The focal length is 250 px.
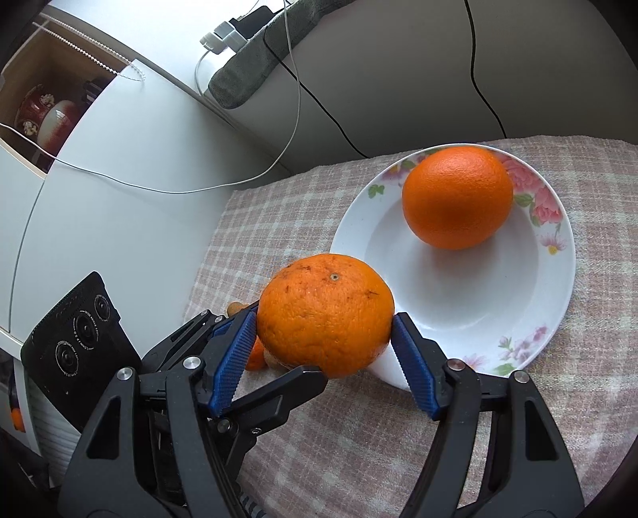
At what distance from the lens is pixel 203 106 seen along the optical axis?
1.414 feet

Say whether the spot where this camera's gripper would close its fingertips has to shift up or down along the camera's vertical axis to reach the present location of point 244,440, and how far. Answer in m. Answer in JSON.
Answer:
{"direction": "down", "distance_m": 0.043}

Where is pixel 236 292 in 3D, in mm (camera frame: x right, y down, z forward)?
(-118, 57, 328)

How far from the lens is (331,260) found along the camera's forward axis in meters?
0.124

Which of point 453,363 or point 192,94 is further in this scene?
point 192,94

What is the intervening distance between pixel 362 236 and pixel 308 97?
277 mm

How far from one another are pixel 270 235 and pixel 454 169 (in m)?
0.259

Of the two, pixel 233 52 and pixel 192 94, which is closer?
pixel 233 52

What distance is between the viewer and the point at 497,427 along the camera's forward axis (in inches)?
2.00

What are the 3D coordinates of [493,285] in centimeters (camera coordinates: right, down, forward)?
(11.3, 2.2, 13.1)

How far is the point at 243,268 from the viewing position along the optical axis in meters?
0.345

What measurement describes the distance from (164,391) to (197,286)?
16.41 inches

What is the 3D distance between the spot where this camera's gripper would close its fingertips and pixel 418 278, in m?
0.086

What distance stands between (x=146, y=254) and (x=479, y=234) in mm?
493

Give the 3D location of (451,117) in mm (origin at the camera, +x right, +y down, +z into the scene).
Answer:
(184, -190, 274)

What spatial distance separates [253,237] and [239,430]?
30.4cm

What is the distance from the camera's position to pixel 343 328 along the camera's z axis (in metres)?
0.100

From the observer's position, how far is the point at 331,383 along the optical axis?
18.4cm

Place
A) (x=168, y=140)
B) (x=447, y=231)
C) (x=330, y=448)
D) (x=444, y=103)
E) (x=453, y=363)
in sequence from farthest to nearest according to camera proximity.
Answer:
(x=168, y=140) → (x=444, y=103) → (x=330, y=448) → (x=447, y=231) → (x=453, y=363)

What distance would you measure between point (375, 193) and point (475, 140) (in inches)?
9.35

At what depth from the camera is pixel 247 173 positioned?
53.2cm

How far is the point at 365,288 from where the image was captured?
11.1cm

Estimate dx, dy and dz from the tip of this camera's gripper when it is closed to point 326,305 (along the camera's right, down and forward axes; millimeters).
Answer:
(1, -13, -25)

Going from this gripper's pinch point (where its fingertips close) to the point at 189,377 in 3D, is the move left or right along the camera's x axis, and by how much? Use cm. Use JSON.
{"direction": "left", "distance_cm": 4.3}

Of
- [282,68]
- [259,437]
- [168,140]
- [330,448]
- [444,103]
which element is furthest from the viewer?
[168,140]

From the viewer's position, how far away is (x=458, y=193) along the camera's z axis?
0.380 ft
